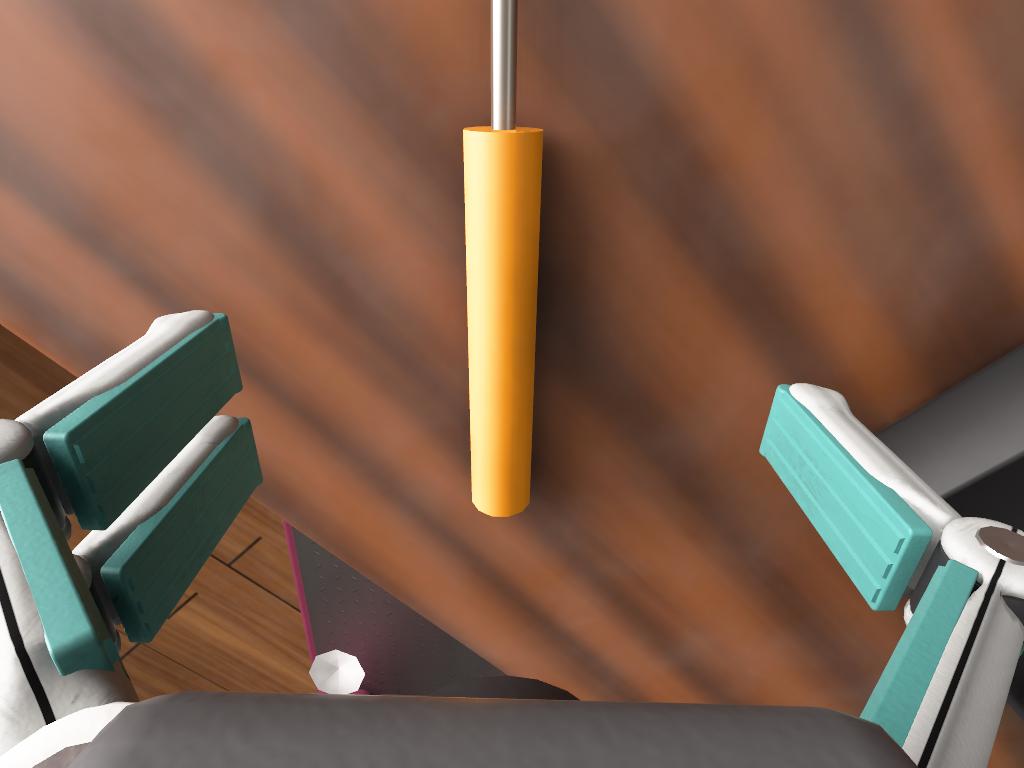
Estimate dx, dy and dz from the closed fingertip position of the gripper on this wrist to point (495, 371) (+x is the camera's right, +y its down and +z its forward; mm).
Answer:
(-4, -9, 28)

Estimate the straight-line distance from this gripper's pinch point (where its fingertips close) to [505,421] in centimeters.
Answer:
3.6

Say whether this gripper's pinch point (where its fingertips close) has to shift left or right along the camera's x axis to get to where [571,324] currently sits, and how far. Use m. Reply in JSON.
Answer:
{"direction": "right", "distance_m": 0.019}

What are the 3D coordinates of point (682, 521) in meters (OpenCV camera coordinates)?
(0.063, 0.051, 0.212)

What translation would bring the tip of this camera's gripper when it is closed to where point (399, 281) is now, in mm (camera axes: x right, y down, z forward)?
(-33, -36, 37)

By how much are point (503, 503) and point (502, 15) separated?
13.3cm

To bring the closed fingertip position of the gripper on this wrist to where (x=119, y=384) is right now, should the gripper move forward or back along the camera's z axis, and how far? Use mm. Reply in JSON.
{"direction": "back", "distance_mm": 40}

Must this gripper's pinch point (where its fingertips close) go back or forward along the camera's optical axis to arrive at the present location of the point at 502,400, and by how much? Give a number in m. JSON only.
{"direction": "forward", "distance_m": 0.033}

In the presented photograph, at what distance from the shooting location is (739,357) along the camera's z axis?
0.590 feet

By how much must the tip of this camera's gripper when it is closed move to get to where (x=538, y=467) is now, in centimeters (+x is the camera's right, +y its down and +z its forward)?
(1.0, 2.4, 6.8)

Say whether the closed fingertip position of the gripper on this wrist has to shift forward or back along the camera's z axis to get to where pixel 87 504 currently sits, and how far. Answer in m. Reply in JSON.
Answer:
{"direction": "back", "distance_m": 0.047}

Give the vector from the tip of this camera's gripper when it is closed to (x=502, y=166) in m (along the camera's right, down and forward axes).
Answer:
(-0.001, -0.057, 0.003)

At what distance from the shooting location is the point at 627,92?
145 millimetres

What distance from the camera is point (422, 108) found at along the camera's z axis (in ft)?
0.48

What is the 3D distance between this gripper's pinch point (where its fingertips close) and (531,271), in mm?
41

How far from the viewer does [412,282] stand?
169mm

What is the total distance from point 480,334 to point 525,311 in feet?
0.05

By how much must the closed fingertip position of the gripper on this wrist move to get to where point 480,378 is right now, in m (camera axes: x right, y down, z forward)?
(-0.008, -0.007, 0.032)

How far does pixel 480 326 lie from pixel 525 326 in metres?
0.01

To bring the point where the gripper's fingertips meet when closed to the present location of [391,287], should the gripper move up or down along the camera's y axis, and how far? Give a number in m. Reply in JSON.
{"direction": "up", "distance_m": 0.035}
